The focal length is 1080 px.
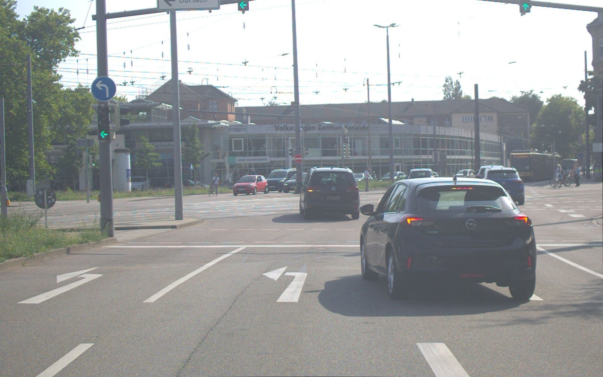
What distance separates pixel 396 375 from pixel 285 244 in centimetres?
1470

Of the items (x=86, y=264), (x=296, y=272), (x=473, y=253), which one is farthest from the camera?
(x=86, y=264)

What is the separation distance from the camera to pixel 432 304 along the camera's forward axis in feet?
40.9

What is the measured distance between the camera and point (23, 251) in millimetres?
17859

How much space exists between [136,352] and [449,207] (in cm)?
415

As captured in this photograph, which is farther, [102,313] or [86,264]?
[86,264]

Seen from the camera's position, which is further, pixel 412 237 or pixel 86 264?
pixel 86 264

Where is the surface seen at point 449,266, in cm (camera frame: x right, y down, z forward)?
(161, 88, 1155)

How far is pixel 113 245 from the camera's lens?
22.5 m

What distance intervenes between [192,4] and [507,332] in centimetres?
1707

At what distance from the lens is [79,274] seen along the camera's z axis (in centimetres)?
1600

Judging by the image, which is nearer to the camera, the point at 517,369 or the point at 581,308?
the point at 517,369

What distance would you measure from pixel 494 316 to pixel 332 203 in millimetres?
23655

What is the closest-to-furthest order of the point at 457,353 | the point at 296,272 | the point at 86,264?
the point at 457,353, the point at 296,272, the point at 86,264

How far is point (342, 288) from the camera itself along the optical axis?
46.1 feet

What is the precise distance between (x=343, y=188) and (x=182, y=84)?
6.17 metres

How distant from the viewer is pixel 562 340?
32.3 feet

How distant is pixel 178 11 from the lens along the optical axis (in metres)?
25.8

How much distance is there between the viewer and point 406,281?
12.3 m

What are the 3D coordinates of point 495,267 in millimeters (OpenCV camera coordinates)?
(2093, 882, 11516)

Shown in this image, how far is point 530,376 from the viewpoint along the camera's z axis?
8021 mm

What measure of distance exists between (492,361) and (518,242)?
3.07m

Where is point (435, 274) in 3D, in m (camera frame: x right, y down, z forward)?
(1.46, 0.95, 11.54)
